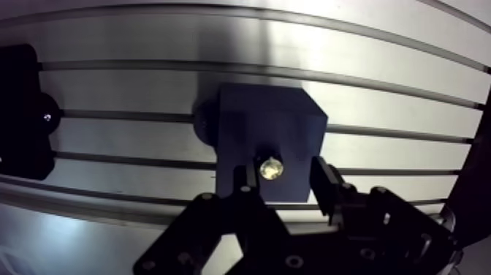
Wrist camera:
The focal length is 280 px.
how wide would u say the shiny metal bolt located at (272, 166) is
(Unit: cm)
I'd say 1.6 cm.

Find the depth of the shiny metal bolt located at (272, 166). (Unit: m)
Its depth is about 0.187 m.

